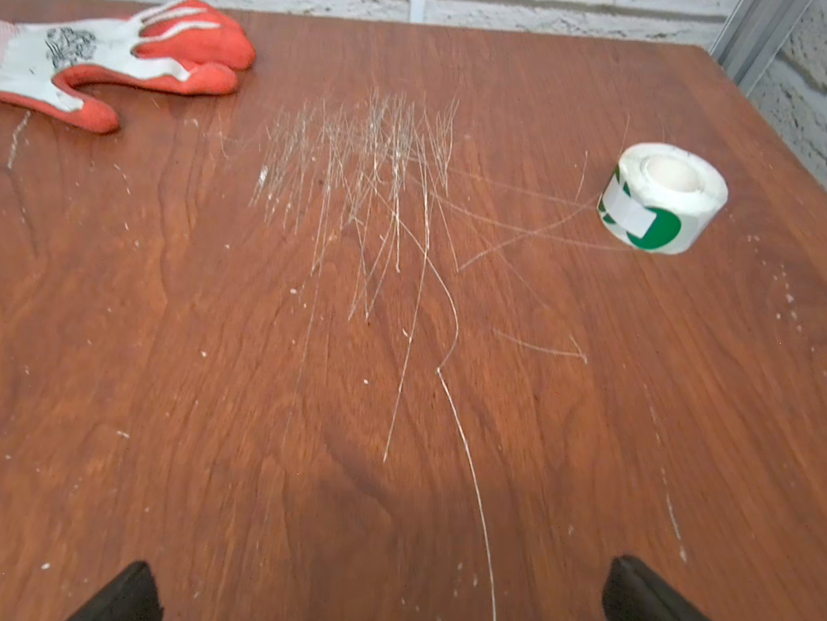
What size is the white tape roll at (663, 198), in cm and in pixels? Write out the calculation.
True span: about 5.8 cm
Edge pixels: (638, 249), (687, 151)
Apparent span = sqrt((687 - 638)^2 + (249 - 151)^2) = 110 px
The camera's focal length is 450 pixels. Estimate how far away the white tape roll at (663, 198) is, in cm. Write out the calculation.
Distance = focal length * true span / apparent span = 450 * 5.8 / 110 = 23.7 cm
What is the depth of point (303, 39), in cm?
35.2
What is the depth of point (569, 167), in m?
0.280
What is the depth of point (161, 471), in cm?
16.3
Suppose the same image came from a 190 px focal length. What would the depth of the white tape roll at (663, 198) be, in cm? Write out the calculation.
Distance = focal length * true span / apparent span = 190 * 5.8 / 110 = 10.0 cm
